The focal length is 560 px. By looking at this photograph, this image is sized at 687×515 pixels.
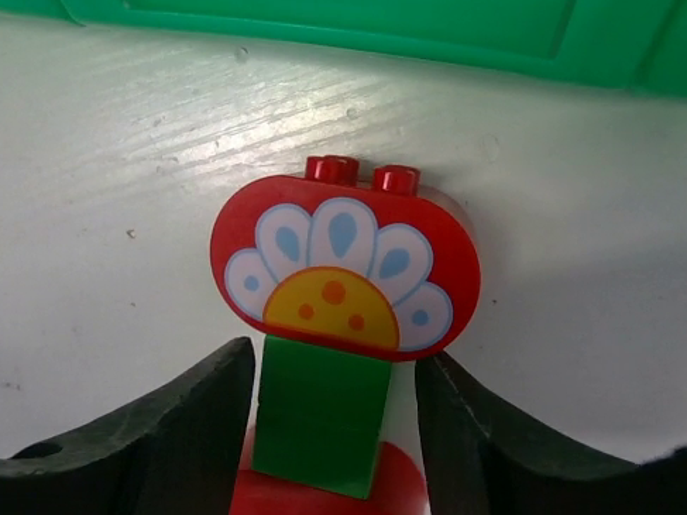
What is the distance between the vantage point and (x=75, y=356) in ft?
0.592

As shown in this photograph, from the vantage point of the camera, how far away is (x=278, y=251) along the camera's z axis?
12.6cm

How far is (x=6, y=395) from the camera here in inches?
7.50

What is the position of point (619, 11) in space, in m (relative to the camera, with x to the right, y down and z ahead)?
(0.045, -0.040, 0.091)

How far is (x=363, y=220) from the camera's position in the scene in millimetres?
121

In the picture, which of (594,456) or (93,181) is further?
(93,181)

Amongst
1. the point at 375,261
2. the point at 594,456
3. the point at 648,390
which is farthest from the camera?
the point at 648,390

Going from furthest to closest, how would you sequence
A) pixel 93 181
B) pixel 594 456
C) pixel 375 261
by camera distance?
1. pixel 93 181
2. pixel 375 261
3. pixel 594 456

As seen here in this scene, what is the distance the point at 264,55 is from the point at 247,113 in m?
0.015

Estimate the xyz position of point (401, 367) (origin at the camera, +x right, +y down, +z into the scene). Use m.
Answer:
(0.016, 0.031, 0.157)

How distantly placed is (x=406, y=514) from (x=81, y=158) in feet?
0.447

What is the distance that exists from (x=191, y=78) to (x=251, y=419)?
3.92 inches

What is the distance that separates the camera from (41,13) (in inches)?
5.03

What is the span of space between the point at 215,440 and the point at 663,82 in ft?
0.352

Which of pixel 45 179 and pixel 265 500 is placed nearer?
pixel 265 500

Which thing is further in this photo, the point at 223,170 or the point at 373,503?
the point at 223,170

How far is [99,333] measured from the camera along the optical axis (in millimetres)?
177

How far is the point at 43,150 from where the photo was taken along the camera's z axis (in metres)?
0.168

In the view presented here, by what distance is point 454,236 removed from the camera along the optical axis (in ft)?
0.389

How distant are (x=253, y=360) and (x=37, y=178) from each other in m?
0.089

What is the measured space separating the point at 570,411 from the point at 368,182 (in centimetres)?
8.2

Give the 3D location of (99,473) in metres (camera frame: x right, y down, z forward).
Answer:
(-0.029, 0.026, 0.065)

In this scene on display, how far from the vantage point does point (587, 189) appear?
136 mm
